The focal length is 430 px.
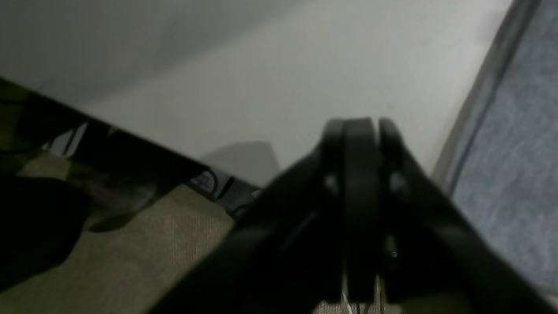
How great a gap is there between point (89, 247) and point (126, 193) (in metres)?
0.148

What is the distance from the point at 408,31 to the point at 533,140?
7.3 cm

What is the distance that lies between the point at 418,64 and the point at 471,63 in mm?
23

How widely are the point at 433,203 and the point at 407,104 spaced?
108mm

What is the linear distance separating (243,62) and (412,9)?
2.93 inches

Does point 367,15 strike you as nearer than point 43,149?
Yes

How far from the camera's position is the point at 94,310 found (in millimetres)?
907

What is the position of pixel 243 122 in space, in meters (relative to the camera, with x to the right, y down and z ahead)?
(-0.014, -0.015, 0.189)

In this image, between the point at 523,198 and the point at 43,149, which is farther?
the point at 43,149

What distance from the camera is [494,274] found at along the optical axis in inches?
2.45

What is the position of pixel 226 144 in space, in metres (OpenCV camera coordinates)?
(-0.021, -0.006, 0.191)

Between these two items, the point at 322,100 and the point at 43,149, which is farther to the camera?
the point at 43,149

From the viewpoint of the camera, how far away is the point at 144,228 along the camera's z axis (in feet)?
2.924

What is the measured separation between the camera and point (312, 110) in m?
0.185

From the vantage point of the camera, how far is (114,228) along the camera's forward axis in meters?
0.886

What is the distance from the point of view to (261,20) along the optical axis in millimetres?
182

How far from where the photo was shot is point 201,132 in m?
0.191

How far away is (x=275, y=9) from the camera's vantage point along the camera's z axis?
0.592 ft

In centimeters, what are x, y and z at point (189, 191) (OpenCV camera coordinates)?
(-16.8, 6.7, 88.1)

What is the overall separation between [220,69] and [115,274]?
81.3cm

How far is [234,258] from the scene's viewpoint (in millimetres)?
73
